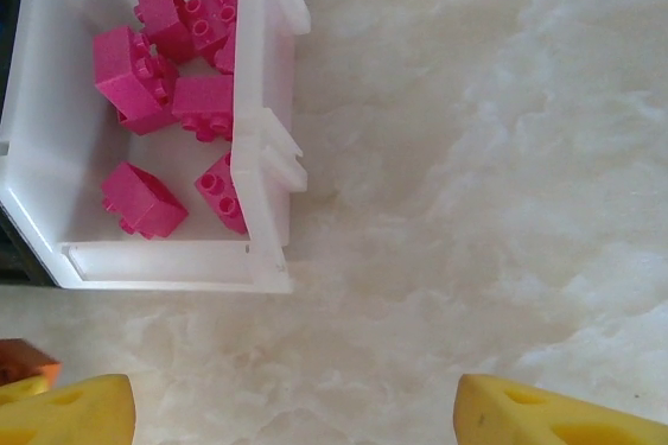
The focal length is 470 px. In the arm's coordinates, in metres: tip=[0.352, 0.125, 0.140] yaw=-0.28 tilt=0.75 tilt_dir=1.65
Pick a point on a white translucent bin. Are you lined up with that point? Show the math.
White translucent bin: pixel (269, 176)
Going straight down, the gripper lands at: (381, 362)
Gap right in the image ≈ -0.033 m
Gap up in the image ≈ 0.074 m
Image right, in the arm's axes = (cos(yaw), sin(yaw)) = (cos(-0.28), sin(-0.28)) = (0.961, -0.276)
Image up, in the arm's axes = (-sin(yaw), cos(yaw)) = (0.276, 0.961)
Move = gap right · image right + gap up · image up = -0.033 · (0.961, -0.276) + 0.074 · (0.276, 0.961) = (-0.011, 0.080) m
Goal = tip + move = (0.352, 0.125) + (-0.011, 0.080) = (0.341, 0.205) m
Distance to move = √((-0.011)² + 0.080²) = 0.081 m
Lined up (within 0.02 m)? 0.081 ≥ 0.02, so no
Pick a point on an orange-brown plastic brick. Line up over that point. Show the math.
Orange-brown plastic brick: pixel (13, 363)
Going straight down, the gripper lands at: (381, 362)
Gap right in the image ≈ -0.173 m
Gap up in the image ≈ -0.001 m
Image right, in the arm's axes = (cos(yaw), sin(yaw)) = (cos(-0.28), sin(-0.28)) = (0.961, -0.276)
Image up, in the arm's axes = (-sin(yaw), cos(yaw)) = (0.276, 0.961)
Move = gap right · image right + gap up · image up = -0.173 · (0.961, -0.276) + (-0.001) · (0.276, 0.961) = (-0.167, 0.047) m
Goal = tip + move = (0.352, 0.125) + (-0.167, 0.047) = (0.185, 0.172) m
Distance to move = √((-0.167)² + 0.047²) = 0.173 m
Lined up before the move (within 0.02 m)? 0.173 ≥ 0.02, so no
